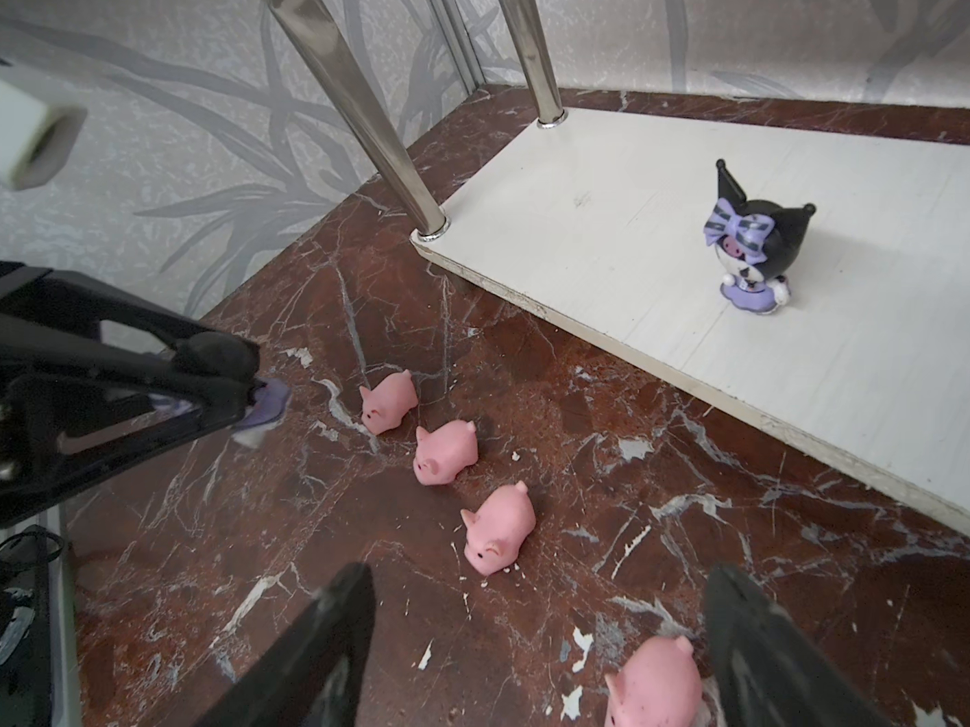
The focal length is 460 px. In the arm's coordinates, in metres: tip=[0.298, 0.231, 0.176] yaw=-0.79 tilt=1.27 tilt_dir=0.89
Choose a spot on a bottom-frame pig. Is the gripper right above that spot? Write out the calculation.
Bottom-frame pig: at (657, 684)
Where the gripper would land: (642, 699)
Error right in the picture ≈ 0.007 m
Error up in the picture ≈ 0.004 m
Picture right, in the arm's axes = (cos(yaw), sin(yaw)) = (cos(-0.79), sin(-0.79)) = (0.704, -0.710)
Picture up, in the arm's axes = (-sin(yaw), cos(yaw)) = (0.710, 0.704)
Move = error right * picture right + error up * picture up = 0.007 * (0.704, -0.710) + 0.004 * (0.710, 0.704) = (0.008, -0.002) m
Goal = tip + move = (0.298, 0.231) + (0.008, -0.002) = (0.306, 0.229) m
Distance to move = sqrt(0.008^2 + (-0.002)^2) = 0.008 m
Lined up (within 0.02 m)? 0.008 < 0.02, so yes
